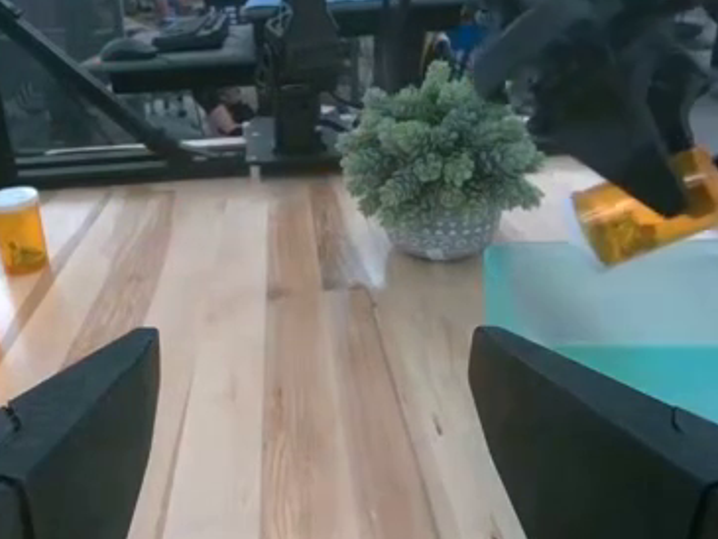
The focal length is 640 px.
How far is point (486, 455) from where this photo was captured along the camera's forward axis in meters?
0.340

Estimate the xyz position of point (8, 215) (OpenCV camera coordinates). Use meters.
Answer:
(-0.294, -0.045, 0.500)

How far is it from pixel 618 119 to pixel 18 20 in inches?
24.55

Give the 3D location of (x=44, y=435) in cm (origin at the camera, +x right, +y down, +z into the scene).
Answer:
(-3.3, 1.8, 6.4)

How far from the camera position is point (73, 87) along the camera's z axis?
0.683 metres

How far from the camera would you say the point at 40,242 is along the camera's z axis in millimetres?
527

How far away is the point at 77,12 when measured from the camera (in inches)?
70.58

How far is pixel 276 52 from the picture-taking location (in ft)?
2.225

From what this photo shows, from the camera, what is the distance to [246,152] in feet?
2.502

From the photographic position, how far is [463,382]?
392 millimetres

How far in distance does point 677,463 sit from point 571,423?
1.6cm

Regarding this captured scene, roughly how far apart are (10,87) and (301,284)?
48.5 cm

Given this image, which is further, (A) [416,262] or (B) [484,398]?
(A) [416,262]

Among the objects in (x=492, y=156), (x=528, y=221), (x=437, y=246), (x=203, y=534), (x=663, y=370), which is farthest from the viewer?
(x=528, y=221)

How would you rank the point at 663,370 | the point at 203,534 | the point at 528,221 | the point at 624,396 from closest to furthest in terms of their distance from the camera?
the point at 624,396
the point at 203,534
the point at 663,370
the point at 528,221

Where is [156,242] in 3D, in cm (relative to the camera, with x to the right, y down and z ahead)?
(-18.8, -2.5, 57.7)

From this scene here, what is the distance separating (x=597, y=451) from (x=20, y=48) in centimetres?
75.9

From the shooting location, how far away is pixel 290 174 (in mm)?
749

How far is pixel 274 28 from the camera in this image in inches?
26.42

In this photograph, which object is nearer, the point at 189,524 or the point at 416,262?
the point at 189,524

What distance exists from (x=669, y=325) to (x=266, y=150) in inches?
18.63

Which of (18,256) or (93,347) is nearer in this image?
(93,347)

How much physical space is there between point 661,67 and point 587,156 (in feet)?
0.173
